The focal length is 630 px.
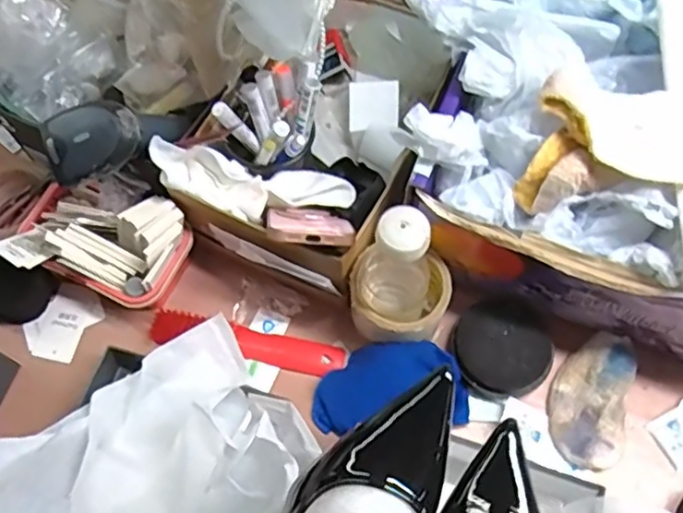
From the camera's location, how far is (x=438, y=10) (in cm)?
55.9

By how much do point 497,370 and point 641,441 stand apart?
14.9 centimetres

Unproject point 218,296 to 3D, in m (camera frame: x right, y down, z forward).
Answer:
(-0.127, 0.041, 0.652)

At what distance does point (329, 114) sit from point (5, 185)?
1.185ft

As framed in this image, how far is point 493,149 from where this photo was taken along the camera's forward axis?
0.531 meters

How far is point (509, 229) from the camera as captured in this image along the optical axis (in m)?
0.522

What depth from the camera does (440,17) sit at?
558 millimetres

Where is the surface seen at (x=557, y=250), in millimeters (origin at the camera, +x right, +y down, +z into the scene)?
(174, -5, 509)

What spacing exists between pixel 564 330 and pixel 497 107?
0.734ft

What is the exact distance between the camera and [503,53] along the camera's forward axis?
0.543 meters

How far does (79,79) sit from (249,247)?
244 mm

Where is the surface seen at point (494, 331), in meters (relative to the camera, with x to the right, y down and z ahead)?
(0.140, 0.069, 0.580)

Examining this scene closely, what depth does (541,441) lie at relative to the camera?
1.876ft

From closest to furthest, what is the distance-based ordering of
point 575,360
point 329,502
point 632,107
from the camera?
point 329,502 < point 632,107 < point 575,360

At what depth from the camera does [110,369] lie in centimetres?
59.6

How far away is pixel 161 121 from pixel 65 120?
0.097m

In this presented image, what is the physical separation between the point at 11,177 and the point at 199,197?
264 millimetres

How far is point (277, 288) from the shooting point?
63.9cm

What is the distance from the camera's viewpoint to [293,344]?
2.038 ft

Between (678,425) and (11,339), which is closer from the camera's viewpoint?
(678,425)

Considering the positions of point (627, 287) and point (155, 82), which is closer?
point (627, 287)

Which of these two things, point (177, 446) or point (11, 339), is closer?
point (177, 446)

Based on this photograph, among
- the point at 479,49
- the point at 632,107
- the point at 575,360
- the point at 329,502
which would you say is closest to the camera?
the point at 329,502
